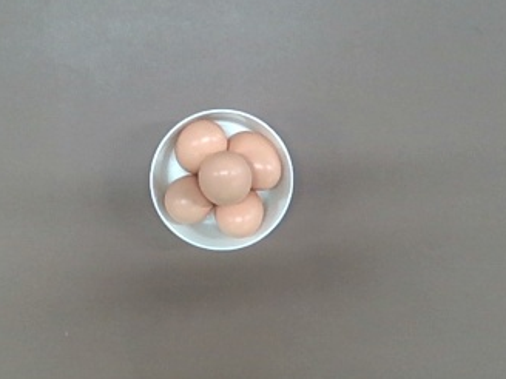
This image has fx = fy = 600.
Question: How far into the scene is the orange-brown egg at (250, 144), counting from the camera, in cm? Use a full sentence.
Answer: The distance from the camera to the orange-brown egg at (250, 144) is 49.9 centimetres.

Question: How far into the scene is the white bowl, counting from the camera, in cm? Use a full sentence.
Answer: The distance from the camera to the white bowl is 51.4 centimetres.

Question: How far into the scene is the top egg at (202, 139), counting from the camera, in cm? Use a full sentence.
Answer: The distance from the camera to the top egg at (202, 139) is 48.9 centimetres.

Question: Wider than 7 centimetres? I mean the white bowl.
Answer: yes

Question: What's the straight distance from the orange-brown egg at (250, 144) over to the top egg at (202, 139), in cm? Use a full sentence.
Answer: The top egg at (202, 139) lies at a distance from the orange-brown egg at (250, 144) of about 4.1 centimetres.

